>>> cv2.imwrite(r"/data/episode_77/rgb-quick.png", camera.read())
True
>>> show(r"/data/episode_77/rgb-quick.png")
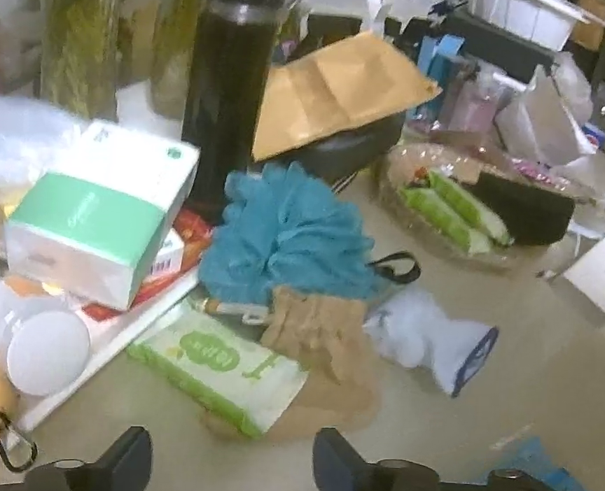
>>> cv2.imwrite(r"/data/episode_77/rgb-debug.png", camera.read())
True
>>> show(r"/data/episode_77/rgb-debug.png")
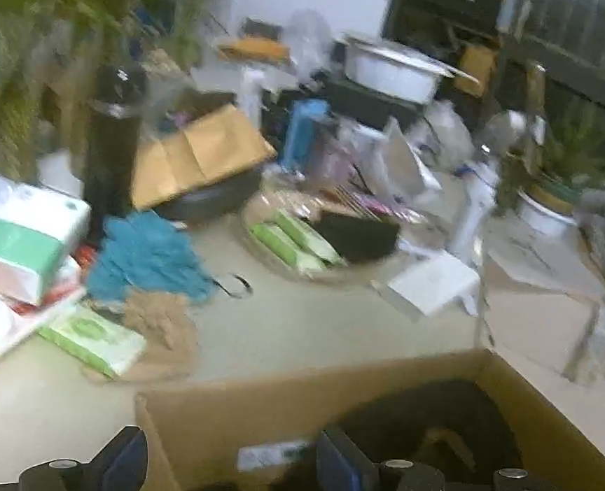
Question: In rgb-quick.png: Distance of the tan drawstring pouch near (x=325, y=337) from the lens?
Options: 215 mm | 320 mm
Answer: 320 mm

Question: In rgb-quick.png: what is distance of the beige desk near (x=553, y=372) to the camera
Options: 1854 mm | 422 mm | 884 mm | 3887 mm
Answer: 422 mm

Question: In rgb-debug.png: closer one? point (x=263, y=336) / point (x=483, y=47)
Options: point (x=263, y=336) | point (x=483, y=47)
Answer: point (x=263, y=336)

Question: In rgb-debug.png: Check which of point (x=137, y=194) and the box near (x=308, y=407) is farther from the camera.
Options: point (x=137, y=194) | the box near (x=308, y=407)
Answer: point (x=137, y=194)

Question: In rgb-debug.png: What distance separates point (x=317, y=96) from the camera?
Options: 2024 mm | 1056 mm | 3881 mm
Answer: 1056 mm

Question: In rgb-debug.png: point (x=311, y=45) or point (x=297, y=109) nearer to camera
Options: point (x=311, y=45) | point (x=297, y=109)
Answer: point (x=297, y=109)

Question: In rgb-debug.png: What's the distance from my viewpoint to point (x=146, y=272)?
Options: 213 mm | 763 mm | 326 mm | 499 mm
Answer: 499 mm

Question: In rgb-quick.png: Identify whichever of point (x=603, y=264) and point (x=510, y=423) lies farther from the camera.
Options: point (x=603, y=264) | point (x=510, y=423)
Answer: point (x=603, y=264)

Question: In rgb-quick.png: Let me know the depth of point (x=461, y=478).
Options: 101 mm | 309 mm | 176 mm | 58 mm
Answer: 309 mm

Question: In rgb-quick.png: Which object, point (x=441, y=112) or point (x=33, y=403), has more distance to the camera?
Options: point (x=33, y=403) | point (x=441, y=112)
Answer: point (x=441, y=112)

